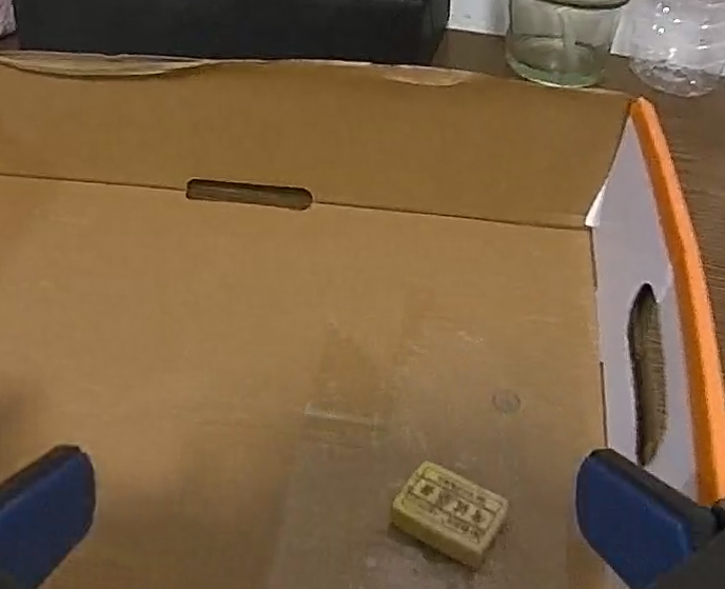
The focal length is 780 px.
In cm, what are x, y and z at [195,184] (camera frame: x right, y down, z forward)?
(-7.6, -5.0, 35.1)

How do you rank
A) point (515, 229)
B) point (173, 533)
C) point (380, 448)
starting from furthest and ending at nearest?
point (515, 229), point (380, 448), point (173, 533)

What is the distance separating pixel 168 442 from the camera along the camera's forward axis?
0.851 feet

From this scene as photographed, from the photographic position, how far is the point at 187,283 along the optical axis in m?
0.31

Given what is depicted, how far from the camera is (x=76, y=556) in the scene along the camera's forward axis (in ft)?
0.74

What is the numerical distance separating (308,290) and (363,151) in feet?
0.21

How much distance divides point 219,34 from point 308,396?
233 millimetres

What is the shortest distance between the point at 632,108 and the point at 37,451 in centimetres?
25.5

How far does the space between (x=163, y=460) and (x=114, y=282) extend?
9.2cm

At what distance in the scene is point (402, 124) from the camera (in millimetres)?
314

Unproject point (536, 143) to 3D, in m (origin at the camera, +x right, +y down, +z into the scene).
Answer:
(0.071, -0.061, 0.310)

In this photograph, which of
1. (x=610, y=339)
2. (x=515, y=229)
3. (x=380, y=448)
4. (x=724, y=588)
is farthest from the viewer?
(x=515, y=229)

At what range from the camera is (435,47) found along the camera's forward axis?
435 millimetres

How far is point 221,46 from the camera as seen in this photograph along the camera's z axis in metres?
0.41

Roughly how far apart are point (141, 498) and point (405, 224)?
0.534 feet

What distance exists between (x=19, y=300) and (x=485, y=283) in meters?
0.19

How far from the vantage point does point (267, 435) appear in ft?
0.86

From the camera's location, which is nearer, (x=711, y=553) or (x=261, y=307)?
(x=711, y=553)

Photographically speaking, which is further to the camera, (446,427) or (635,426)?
(446,427)

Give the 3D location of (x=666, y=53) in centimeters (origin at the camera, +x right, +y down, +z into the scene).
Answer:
(17.8, -13.9, 41.9)

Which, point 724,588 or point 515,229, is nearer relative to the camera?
point 724,588

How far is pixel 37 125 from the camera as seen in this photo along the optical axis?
34.0cm

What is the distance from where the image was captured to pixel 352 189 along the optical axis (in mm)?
340
